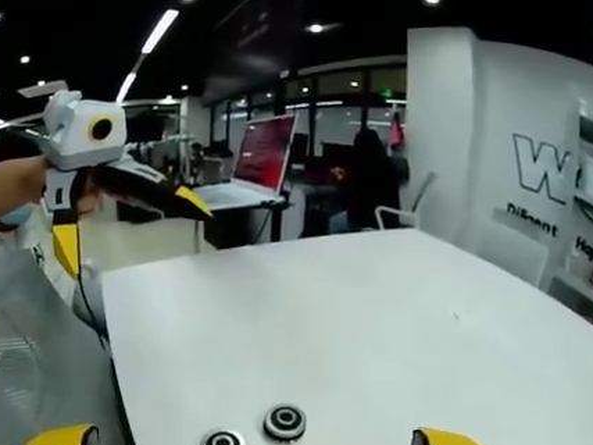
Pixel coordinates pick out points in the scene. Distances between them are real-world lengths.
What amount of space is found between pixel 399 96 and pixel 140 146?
10.611 ft

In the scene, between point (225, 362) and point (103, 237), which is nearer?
point (225, 362)

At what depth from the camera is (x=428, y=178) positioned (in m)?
2.269

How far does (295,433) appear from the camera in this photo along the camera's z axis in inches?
8.78

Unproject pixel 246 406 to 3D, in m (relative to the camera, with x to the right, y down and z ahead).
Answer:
(-0.050, 0.195, 0.265)

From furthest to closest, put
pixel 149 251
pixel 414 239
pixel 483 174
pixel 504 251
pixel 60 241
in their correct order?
pixel 149 251 → pixel 483 174 → pixel 504 251 → pixel 414 239 → pixel 60 241

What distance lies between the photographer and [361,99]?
143.26 inches

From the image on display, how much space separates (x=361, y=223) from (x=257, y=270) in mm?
1835

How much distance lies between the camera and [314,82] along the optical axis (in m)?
4.196

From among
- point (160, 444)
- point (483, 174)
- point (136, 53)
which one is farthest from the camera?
point (136, 53)

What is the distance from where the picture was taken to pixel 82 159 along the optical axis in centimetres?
22.3

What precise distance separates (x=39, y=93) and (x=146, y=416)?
4974 mm

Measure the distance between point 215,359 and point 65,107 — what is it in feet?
1.121

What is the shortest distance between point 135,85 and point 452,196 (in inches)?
195.73

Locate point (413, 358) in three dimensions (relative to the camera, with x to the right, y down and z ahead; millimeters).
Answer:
(183, 192, 384)

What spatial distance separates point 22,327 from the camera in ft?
0.535

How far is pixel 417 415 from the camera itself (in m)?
0.273

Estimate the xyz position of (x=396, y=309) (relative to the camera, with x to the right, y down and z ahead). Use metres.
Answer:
(0.197, 0.158, 0.526)

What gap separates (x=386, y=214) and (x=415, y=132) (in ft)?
2.794

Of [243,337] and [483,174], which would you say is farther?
[483,174]

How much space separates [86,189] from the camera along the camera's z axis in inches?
10.07

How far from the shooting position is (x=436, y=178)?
2.210 m

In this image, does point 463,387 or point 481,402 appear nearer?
point 481,402
